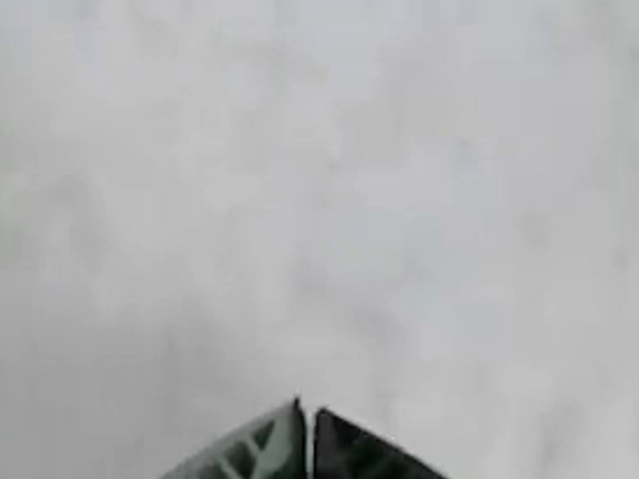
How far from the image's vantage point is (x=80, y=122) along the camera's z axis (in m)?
0.161

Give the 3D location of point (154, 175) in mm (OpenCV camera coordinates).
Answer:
(-25, -10, 158)

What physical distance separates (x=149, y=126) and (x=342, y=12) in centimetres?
3.3

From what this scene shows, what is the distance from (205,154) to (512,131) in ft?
0.148

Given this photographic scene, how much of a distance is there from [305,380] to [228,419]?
0.013 metres

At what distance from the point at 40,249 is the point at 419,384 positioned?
0.061m

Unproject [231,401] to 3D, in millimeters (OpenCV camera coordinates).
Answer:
(-13, 23, 153)

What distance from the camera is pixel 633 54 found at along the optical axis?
0.145m

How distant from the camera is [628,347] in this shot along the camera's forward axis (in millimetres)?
143

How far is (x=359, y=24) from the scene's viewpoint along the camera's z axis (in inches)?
6.03

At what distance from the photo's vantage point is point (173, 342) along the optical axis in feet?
0.511

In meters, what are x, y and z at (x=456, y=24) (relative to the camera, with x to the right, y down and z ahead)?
(0.020, -0.031, 0.150)

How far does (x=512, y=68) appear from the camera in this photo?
0.148 meters

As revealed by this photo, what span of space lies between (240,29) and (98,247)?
3.9 centimetres

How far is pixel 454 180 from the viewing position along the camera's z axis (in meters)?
0.149

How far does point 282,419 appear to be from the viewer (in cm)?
12.6

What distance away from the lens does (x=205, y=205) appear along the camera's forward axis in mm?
156
